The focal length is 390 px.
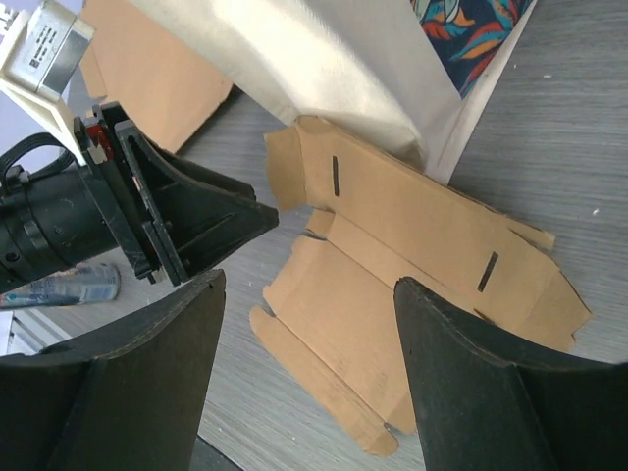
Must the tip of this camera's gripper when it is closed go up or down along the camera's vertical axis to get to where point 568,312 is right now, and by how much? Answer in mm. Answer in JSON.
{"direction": "down", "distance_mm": 24}

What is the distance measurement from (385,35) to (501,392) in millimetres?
170

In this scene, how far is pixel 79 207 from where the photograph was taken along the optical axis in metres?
0.21

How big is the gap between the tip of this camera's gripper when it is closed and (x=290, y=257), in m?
0.20

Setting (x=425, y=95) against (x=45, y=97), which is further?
(x=425, y=95)

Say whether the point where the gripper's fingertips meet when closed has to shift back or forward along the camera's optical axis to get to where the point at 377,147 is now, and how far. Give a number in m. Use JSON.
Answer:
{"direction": "forward", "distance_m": 0.094}

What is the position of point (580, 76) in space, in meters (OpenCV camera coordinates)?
(0.162, -0.097, 0.232)

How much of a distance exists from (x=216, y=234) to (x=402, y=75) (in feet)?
0.49

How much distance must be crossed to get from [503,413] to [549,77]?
249 mm

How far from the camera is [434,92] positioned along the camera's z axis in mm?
227

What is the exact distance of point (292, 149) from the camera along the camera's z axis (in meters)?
0.28

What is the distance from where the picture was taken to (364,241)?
0.31 meters

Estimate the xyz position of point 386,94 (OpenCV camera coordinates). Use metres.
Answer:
(0.036, -0.072, 0.196)

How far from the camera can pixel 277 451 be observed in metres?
0.34

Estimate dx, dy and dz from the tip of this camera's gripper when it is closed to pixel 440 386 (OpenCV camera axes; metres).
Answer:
(0.034, 0.020, -0.054)

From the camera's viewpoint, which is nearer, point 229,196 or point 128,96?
point 229,196

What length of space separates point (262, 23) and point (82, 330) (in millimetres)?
528

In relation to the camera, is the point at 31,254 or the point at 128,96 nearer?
the point at 31,254

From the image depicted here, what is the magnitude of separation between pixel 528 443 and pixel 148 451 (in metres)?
0.08

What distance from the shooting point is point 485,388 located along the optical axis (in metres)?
0.07

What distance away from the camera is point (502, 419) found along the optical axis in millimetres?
65

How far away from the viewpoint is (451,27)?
206 mm

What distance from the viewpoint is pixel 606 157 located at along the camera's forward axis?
0.22m

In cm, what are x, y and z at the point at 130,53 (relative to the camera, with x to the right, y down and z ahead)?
(-24.7, -24.3, 50.8)

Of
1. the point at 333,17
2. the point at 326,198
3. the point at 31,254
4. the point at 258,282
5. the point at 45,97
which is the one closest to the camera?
the point at 333,17

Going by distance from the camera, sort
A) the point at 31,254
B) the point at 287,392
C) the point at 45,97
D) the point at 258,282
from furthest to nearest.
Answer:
the point at 258,282
the point at 287,392
the point at 31,254
the point at 45,97

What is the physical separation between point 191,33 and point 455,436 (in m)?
0.24
